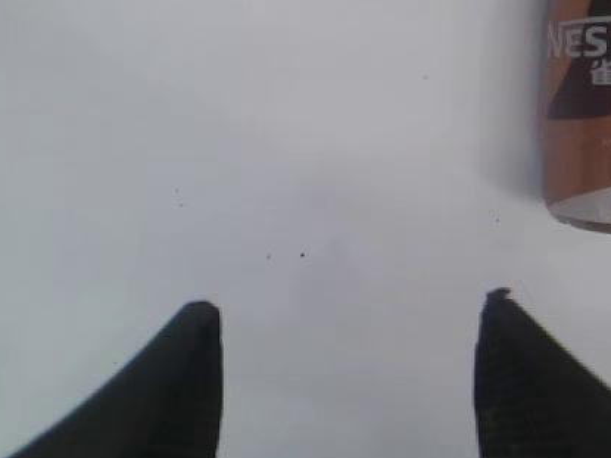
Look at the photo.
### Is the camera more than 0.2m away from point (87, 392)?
Yes.

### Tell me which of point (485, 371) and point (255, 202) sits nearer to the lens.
Point (485, 371).

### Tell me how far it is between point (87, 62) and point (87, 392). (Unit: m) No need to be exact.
Approximately 0.12m.

